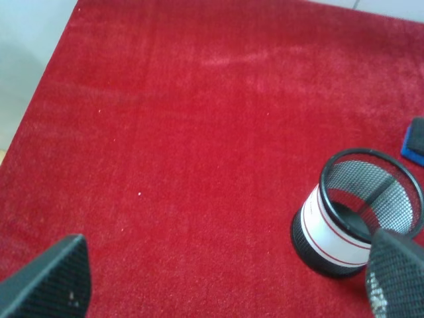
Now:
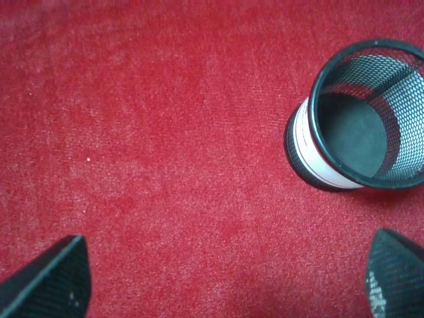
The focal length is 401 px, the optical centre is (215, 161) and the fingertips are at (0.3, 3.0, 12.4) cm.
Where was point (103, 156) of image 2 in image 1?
[151, 195]
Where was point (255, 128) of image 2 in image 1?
[270, 210]
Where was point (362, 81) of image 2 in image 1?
[357, 191]
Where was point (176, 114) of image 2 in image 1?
[213, 183]
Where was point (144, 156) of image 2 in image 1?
[181, 204]
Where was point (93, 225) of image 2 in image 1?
[124, 243]
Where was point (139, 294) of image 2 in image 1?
[142, 311]
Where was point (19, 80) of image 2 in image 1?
[109, 129]
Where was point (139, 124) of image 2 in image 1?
[184, 181]
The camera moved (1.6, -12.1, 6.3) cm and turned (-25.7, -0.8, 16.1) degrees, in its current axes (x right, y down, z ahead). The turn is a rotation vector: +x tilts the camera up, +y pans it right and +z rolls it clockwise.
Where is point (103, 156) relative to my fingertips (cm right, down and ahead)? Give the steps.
Match in image 1: (151, 195)
Lens distortion: small
Corrected for the turn = (151, 195) rotated by (25.7, 0.8, -16.1) degrees = (140, 28)
Shift in y = 28 - 156 = -128 px
Pixels from centre = 28 - 161 = -133 px
Depth = (focal length * move down - pixels from centre * move ahead) / shift = (401 * (-12.1) - (-133) * 6.3) / (-128) = (-4852.1 - (-837.9)) / (-128) = -4014.2 / (-128) = 31.4 cm
Right of the camera = (x - centre x) * depth / focal length = (103 - 215) * 31.4 / 401 = -8.8 cm
Down from the camera = (y - centre y) * depth / focal length = (156 - 161) * 31.4 / 401 = -0.4 cm
From the fingertips = (right, down, depth) - fingertips = (-8.8, -0.4, 31.4) - (0.3, 3.0, 12.4) = (-9.1, -3.4, 19.0) cm
Would closing now pinch that exact spot? no
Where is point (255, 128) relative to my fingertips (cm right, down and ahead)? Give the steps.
Match in image 1: (270, 210)
Lens distortion: small
Corrected for the turn = (270, 210) rotated by (25.7, 0.8, -16.1) degrees = (265, 8)
Shift in y = 8 - 128 = -120 px
Pixels from centre = 8 - 161 = -153 px
Depth = (focal length * move down - pixels from centre * move ahead) / shift = (401 * (-12.1) - (-153) * 6.3) / (-120) = (-4852.1 - (-963.9)) / (-120) = -3888.2 / (-120) = 32.4 cm
Right of the camera = (x - centre x) * depth / focal length = (255 - 215) * 32.4 / 401 = 3.2 cm
Down from the camera = (y - centre y) * depth / focal length = (128 - 161) * 32.4 / 401 = -2.7 cm
From the fingertips = (right, down, depth) - fingertips = (3.2, -2.7, 32.4) - (0.3, 3.0, 12.4) = (2.9, -5.7, 20.0) cm
Would closing now pinch that exact spot? no
